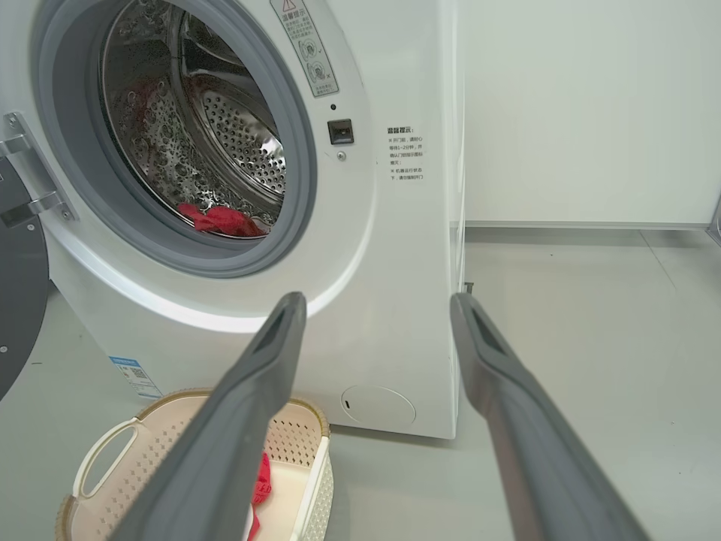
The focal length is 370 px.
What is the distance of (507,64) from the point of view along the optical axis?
0.758m

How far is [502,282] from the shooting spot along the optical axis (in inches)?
34.62

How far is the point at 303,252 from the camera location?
42.1 cm

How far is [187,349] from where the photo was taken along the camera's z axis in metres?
0.544

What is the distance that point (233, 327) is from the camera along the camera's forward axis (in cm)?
49.8

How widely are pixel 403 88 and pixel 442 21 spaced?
0.161 ft

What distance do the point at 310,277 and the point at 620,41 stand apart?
728 millimetres

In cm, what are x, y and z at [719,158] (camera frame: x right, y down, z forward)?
(73.7, -23.0, 74.3)

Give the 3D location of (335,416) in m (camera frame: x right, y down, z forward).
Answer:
(-0.039, 0.225, 0.557)

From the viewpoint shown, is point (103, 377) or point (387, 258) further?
point (103, 377)

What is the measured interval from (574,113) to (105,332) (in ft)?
3.148

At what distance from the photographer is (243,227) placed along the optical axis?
51.8 cm

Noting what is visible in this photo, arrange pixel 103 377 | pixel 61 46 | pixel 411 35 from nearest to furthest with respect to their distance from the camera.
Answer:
pixel 411 35
pixel 61 46
pixel 103 377

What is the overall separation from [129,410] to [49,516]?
0.202m

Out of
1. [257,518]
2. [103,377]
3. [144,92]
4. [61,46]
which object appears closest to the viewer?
[61,46]

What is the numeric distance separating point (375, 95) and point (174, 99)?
0.570m

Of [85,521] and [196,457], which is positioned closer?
[196,457]

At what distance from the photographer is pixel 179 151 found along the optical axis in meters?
0.720

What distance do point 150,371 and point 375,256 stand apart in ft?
1.530

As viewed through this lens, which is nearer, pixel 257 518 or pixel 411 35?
pixel 411 35

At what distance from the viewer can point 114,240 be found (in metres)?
0.489

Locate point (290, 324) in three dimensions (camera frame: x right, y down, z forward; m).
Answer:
(-0.018, 0.014, 0.096)

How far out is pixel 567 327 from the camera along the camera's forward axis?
0.727m
